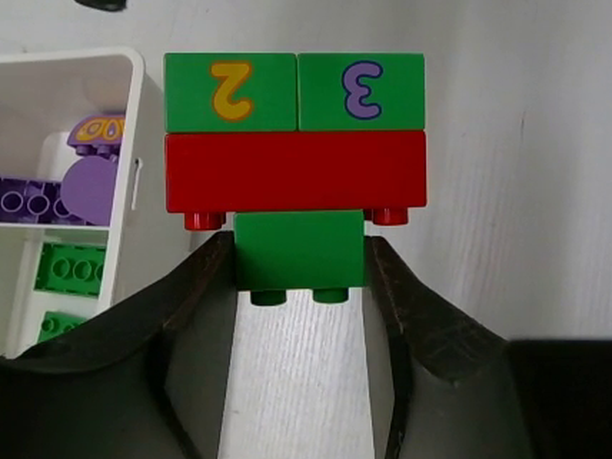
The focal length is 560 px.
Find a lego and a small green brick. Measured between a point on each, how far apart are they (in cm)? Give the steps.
Lego: at (375, 169), depth ≈ 13.8 cm
Small green brick: at (346, 90), depth ≈ 13.7 cm
Gap in the image plane ≈ 2.0 cm
Depth gap = 13.8 − 13.7 = 0.1 cm
Straight-line distance = √(gap in the image plane² + depth gap²) = √(2.0² + 0.1²) = 2.0 cm
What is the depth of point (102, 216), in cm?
32.9
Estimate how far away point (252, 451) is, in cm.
31.6
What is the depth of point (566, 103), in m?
0.319
